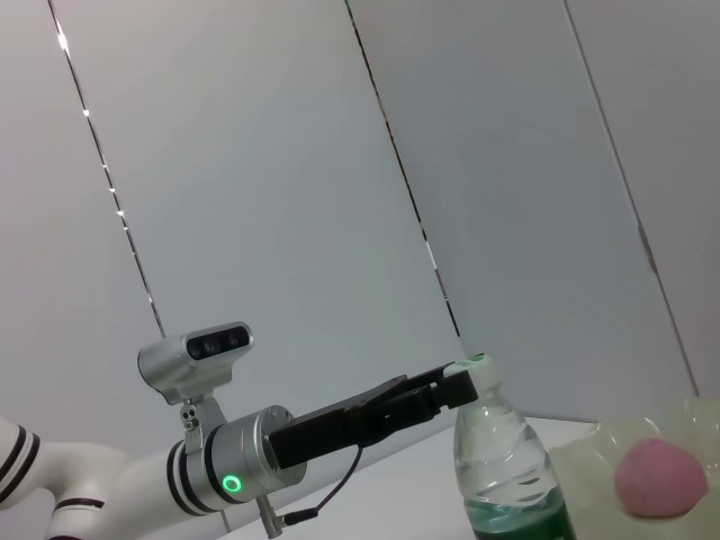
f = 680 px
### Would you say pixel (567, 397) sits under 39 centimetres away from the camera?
nope

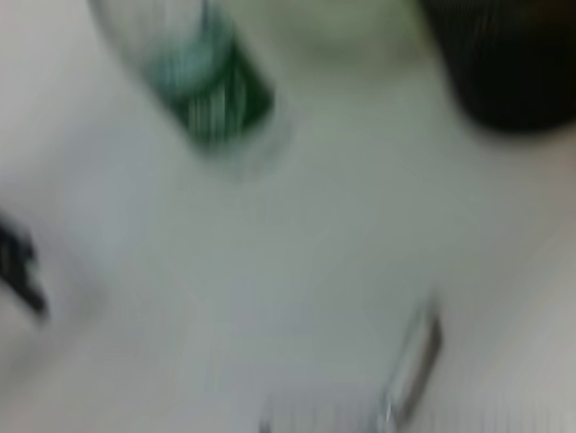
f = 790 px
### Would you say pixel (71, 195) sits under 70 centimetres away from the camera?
yep

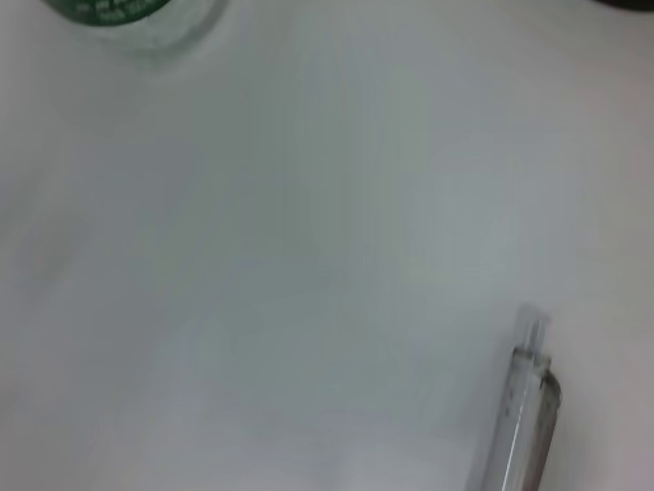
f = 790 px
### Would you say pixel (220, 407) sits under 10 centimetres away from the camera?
nope

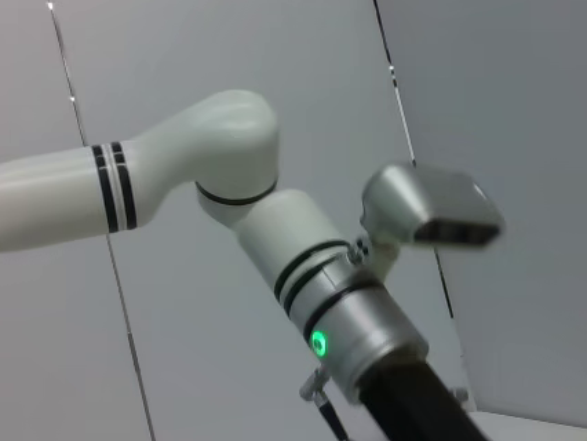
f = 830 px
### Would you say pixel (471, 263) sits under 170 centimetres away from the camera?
yep

